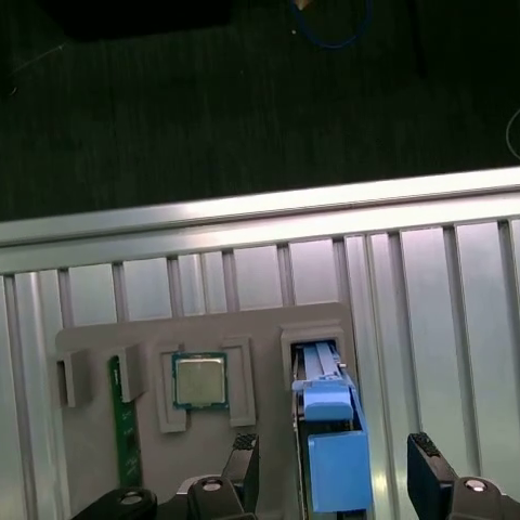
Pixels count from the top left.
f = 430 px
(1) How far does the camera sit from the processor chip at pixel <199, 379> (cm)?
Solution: 28 cm from the camera.
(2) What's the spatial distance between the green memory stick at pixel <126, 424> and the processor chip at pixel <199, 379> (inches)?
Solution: Close to 2 in.
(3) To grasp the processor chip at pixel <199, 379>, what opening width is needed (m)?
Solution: Close to 0.04 m.
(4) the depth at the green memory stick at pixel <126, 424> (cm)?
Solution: I'd say 28 cm.
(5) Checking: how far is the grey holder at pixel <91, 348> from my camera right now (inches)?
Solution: Maybe 12 in.
